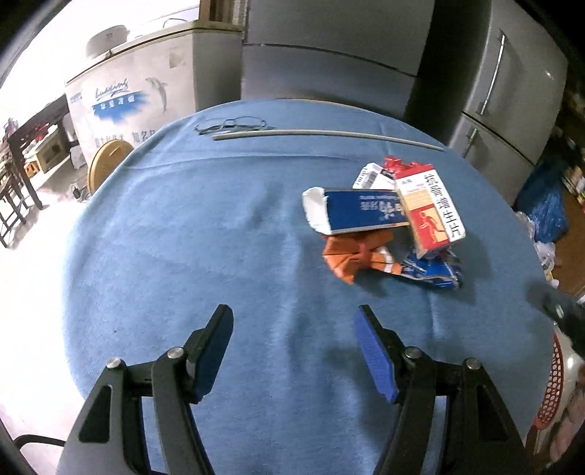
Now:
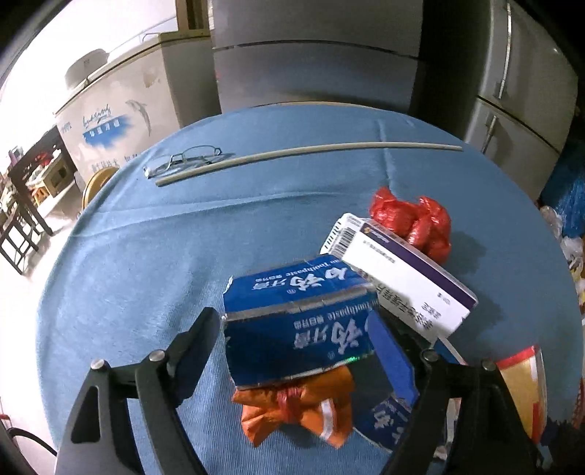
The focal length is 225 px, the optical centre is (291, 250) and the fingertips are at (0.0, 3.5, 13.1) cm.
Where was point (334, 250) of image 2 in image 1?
[365, 185]
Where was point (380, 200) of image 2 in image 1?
[390, 161]
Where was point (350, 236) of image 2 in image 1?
[374, 176]
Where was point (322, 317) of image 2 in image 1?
[374, 197]
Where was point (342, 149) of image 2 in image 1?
[356, 137]
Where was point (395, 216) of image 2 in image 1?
[400, 170]
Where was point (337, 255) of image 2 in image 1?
[365, 188]
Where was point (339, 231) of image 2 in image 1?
[366, 173]
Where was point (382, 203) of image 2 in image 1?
[392, 162]
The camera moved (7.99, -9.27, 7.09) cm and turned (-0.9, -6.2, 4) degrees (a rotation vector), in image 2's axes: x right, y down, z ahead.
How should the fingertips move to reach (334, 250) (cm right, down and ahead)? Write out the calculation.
Match in image 1: (365, 185)
Lens distortion: too large to triangulate
Depth by eye ≈ 17.6 cm
Right of the camera = (x - centre x) * depth / focal length = (334 - 291) * 17.6 / 225 = 3.4 cm
Down from the camera = (y - centre y) * depth / focal length = (250 - 250) * 17.6 / 225 = 0.0 cm
Offset = (right, down, depth) - fingertips = (3.4, 0.0, 17.6) - (0.0, 3.5, 13.1) = (3.4, -3.5, 4.5) cm
Between the fingers? no
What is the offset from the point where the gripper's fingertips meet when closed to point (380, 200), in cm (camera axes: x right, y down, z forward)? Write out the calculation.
Match in image 1: (390, 161)
Lens distortion: too large to triangulate
Depth by eye ≈ 16.7 cm
Right of the camera ≈ 7.1 cm
Down from the camera ≈ -4.0 cm
Offset = (right, down, depth) - fingertips = (7.1, -4.0, 16.7) - (0.0, 3.5, 13.1) = (7.1, -7.5, 3.6) cm
Between the fingers? no
